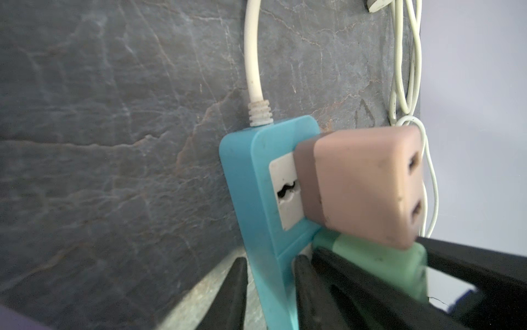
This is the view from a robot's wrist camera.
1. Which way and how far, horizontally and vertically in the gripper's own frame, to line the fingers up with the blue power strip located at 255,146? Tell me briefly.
The gripper should go 0.4 cm left and 5.8 cm up.
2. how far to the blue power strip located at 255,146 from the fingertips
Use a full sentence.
From the end effector fingertips to the blue power strip located at 255,146 it is 5.9 cm.
